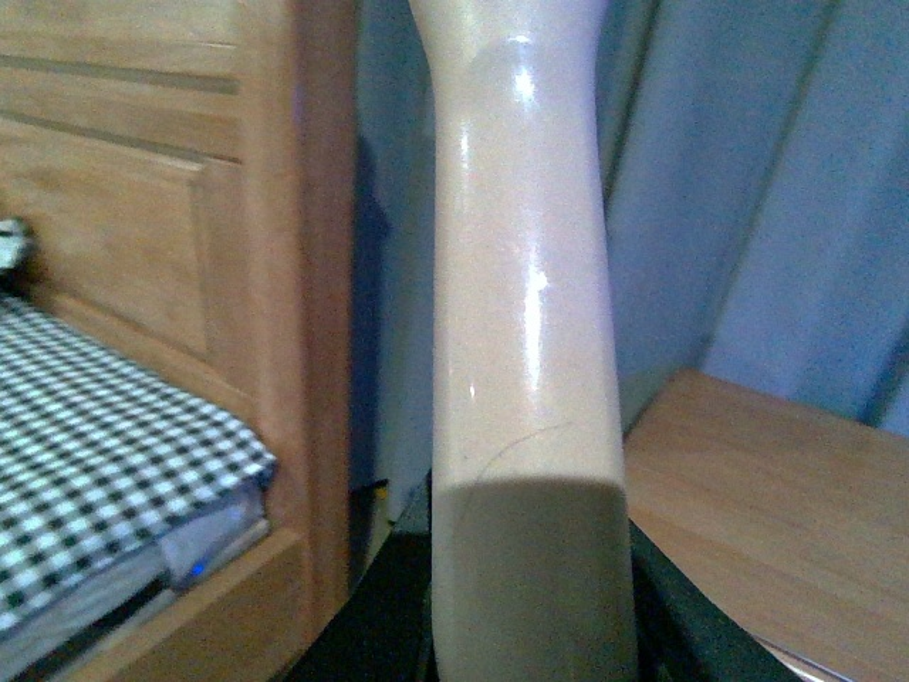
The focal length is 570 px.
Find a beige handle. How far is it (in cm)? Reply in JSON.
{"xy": [526, 284], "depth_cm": 7.5}
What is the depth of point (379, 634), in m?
0.062
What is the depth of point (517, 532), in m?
0.066
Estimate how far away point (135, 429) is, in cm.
49.0
